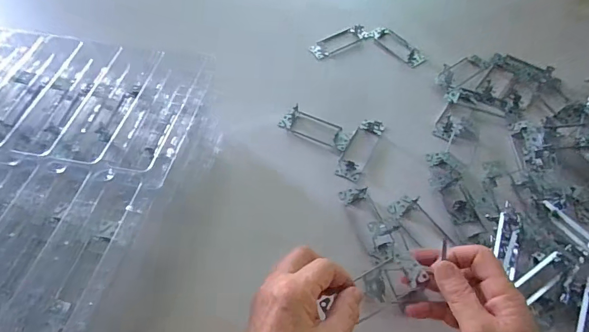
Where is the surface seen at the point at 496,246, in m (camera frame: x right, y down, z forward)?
(0.220, 0.088, 0.427)

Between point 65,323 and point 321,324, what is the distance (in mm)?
202

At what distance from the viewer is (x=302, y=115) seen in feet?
1.868

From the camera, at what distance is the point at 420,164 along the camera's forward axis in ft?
1.723

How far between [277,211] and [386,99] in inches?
9.27

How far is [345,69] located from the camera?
0.615m

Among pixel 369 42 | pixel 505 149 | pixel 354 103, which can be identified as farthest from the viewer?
pixel 369 42

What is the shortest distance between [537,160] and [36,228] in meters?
0.562

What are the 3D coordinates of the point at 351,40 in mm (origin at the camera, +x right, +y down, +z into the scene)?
(95, -209, 658)

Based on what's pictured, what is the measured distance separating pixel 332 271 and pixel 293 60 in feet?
1.281

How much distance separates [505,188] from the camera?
19.15 inches

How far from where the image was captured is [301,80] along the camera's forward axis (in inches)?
23.76

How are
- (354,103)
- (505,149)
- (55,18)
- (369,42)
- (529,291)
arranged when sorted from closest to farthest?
1. (529,291)
2. (505,149)
3. (354,103)
4. (369,42)
5. (55,18)

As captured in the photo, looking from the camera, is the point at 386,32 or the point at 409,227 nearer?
the point at 409,227

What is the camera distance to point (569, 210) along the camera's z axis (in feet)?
1.548

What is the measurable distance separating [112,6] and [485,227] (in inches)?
42.80

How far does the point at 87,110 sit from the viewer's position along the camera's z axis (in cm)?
42.8

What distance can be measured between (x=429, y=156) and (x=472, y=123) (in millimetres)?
81

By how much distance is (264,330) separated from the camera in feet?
0.977

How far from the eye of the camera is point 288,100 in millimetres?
584

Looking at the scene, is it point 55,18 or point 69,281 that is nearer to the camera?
point 69,281

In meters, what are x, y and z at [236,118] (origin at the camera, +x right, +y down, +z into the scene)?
(-0.083, -0.068, 0.556)

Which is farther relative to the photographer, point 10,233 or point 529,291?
point 529,291
